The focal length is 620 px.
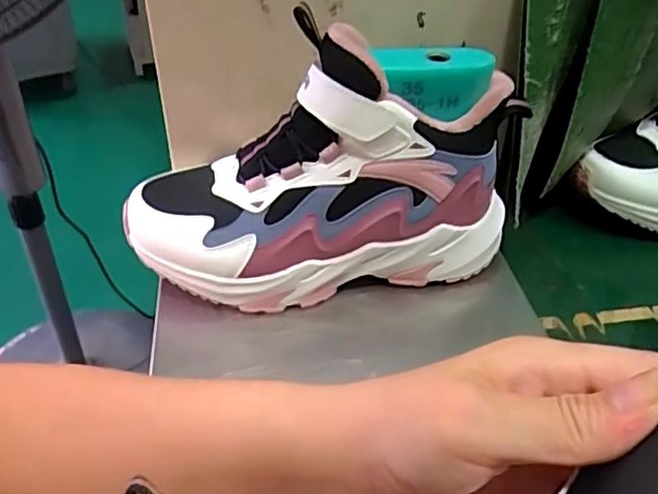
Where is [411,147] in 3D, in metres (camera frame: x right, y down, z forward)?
(0.048, -0.057, 0.358)

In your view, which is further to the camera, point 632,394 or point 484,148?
point 484,148

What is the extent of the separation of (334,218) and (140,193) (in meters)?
0.124

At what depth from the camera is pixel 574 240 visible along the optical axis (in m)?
0.499

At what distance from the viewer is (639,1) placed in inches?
15.51

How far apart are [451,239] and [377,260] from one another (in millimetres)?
49

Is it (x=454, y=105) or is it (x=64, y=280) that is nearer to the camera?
(x=454, y=105)

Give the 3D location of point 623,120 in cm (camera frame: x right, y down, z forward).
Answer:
(23.5, -10.1, 49.8)

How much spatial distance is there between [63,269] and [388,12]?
2.822 feet

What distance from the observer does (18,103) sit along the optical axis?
2.875ft

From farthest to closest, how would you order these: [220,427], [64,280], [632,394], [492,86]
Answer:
[64,280] > [492,86] > [220,427] > [632,394]

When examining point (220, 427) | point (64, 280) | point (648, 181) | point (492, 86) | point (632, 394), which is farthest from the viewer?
point (64, 280)

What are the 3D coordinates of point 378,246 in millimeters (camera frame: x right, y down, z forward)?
(30, 0, 381)

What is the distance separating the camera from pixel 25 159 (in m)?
0.912

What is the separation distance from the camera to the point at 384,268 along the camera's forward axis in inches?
15.44

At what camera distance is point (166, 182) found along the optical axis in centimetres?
40.3

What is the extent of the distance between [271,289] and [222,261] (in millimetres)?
35

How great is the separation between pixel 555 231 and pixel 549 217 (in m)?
0.019

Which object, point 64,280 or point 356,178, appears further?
point 64,280

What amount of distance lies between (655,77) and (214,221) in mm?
335

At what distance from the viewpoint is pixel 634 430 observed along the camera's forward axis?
184 millimetres

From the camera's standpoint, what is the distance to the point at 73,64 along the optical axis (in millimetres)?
2107

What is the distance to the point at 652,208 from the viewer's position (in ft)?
1.576
